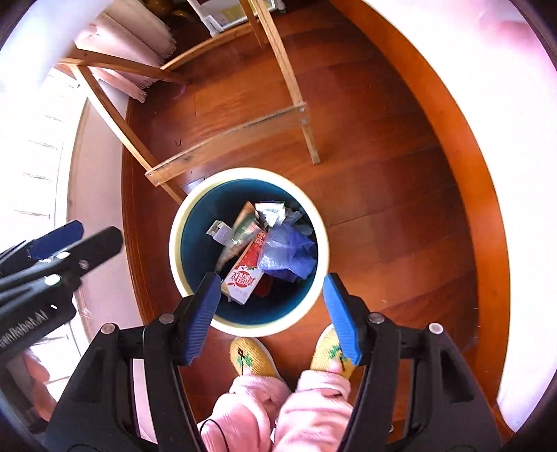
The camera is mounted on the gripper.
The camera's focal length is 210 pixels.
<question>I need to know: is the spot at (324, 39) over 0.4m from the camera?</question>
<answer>Yes.</answer>
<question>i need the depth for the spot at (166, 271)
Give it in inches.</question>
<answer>It's roughly 25.2in from the lens.</answer>
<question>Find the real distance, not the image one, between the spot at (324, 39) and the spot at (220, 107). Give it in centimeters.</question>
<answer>Around 49.5cm.</answer>
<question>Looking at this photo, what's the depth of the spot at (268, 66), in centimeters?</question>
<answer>The depth is 64.4cm.</answer>
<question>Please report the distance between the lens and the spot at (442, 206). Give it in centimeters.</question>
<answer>Somewhere near 45.2cm.</answer>
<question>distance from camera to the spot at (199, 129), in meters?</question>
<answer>The depth is 0.681m.</answer>
